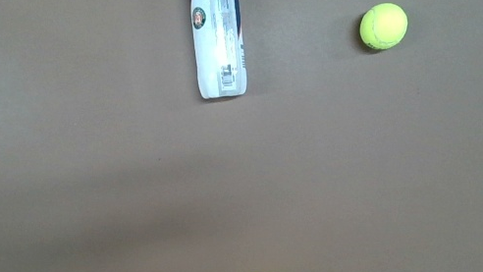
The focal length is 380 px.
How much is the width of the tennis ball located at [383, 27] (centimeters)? 6.7
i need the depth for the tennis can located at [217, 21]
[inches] 21.2
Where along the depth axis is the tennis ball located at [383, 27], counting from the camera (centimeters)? 55.2
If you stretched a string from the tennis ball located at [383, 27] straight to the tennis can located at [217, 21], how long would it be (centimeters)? 24.3
